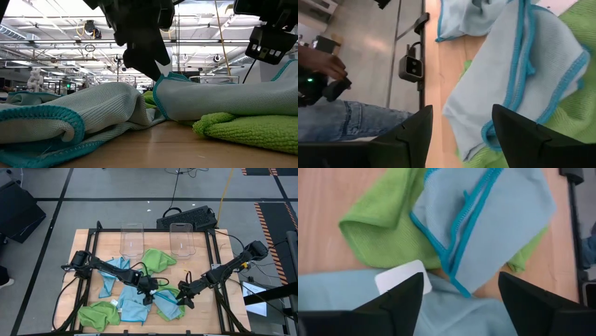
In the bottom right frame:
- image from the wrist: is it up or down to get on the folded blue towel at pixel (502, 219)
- up
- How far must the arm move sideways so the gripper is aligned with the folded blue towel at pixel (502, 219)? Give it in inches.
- 2.0 in right
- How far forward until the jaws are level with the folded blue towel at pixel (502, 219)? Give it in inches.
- 2.8 in
